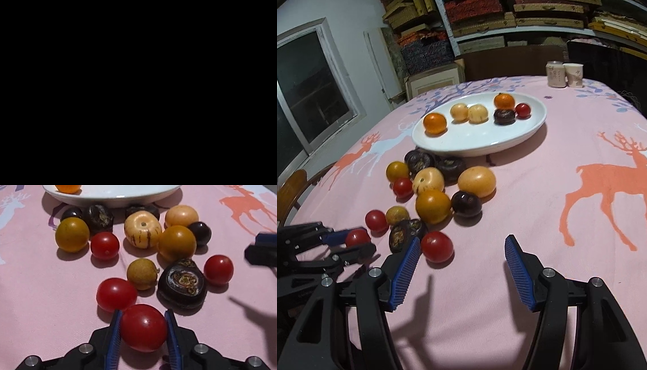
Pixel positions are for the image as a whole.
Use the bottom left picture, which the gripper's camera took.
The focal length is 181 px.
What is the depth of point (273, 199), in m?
0.346
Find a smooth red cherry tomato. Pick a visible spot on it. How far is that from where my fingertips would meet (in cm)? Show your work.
Where the fingertips would meet: pixel (142, 317), depth ~ 13.1 cm
Smooth red cherry tomato: pixel (144, 326), depth ~ 10.0 cm
Forward = object depth - fingertip depth = 10.0 - 13.1 = -3.1 cm
Right of the fingertips ~ 0.1 cm
Down from the fingertips ~ -0.3 cm
Total distance = sqrt(forward**2 + right**2 + down**2) = sqrt((-3.1)**2 + 0.1**2 + (-0.3)**2) = 3.1 cm
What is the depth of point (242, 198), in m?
0.325
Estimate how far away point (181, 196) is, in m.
0.294
